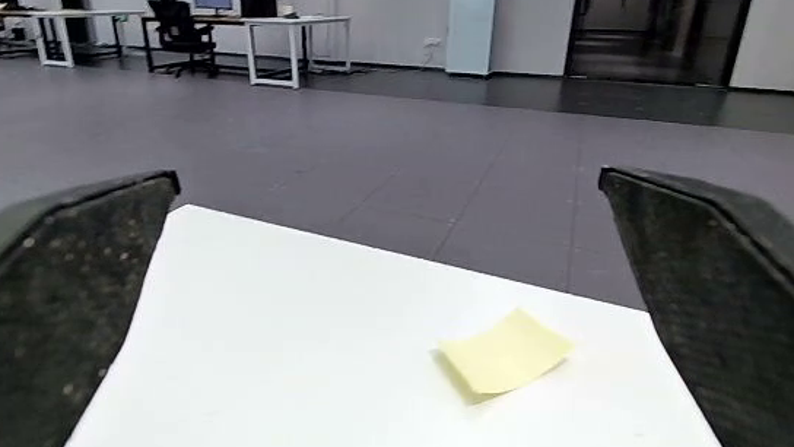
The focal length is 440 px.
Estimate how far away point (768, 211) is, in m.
0.063
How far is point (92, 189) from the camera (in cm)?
7.3
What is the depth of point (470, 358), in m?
0.299
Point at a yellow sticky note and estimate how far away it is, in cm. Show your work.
Position in the image: (504, 352)
Endpoints: (496, 324), (522, 385)
Span in the image = √((522 - 496)² + (385 - 324)²) = 66 px
Physical span ≈ 4.8 cm
Distance from the camera = focal length × physical span / span in the image = 440 × 4.8 / 66 = 32.0 cm
